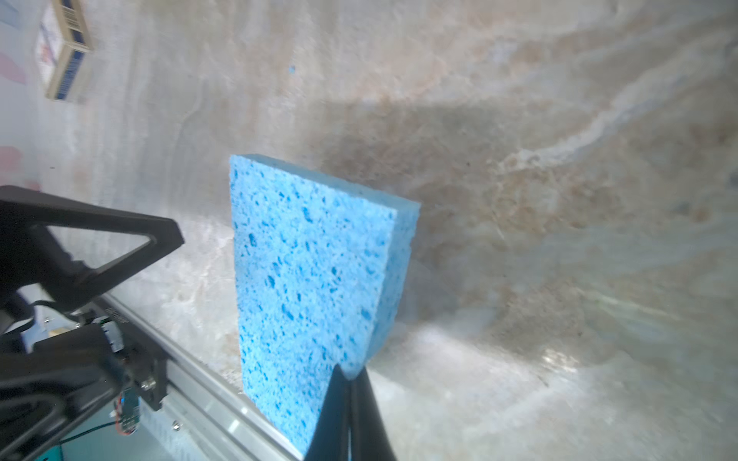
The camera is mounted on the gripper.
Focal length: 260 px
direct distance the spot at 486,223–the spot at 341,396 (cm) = 9
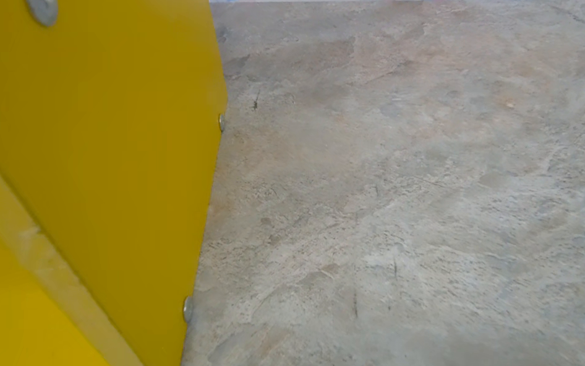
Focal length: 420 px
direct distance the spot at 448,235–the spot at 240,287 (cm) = 11
